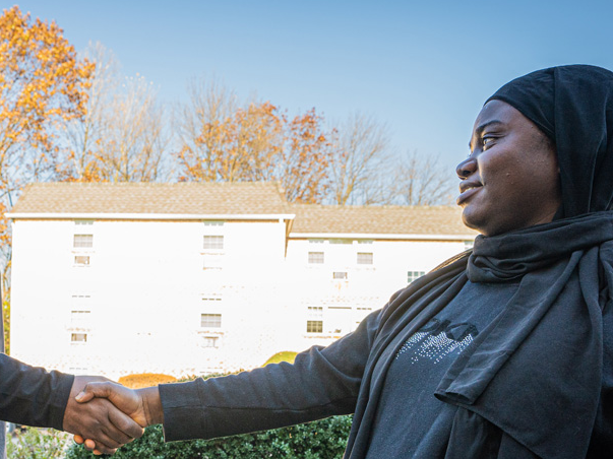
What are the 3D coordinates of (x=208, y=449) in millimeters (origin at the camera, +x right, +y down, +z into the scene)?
(-660, 1488, 4536)

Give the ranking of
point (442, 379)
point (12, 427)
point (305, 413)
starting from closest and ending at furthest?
1. point (442, 379)
2. point (305, 413)
3. point (12, 427)

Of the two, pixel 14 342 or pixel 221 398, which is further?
pixel 14 342

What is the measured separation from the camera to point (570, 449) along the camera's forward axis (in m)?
1.44

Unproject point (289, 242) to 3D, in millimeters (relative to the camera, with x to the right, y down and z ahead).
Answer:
(-738, 527, 28092)

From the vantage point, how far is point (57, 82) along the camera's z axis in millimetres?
25096

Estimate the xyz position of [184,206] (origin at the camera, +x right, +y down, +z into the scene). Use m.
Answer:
(-4.87, -0.91, 26.77)

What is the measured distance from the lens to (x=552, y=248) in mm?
1724

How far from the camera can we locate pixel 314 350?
2.44m

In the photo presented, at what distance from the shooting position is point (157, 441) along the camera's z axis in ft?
14.8

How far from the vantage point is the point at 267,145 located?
114 ft

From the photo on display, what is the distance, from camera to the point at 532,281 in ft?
5.63

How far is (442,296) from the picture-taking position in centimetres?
204

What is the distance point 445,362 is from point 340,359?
0.60 m

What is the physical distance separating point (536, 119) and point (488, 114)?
0.15 meters

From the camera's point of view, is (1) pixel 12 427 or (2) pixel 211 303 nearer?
(1) pixel 12 427

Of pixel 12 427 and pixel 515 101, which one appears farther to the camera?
pixel 12 427

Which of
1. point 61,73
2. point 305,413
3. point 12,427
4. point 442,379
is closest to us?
point 442,379

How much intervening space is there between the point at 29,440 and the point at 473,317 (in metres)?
5.33

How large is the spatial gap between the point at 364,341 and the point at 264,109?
33106 mm

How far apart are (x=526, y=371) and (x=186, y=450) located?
11.4 feet

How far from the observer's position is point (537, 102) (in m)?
1.81

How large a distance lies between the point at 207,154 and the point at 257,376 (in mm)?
32228
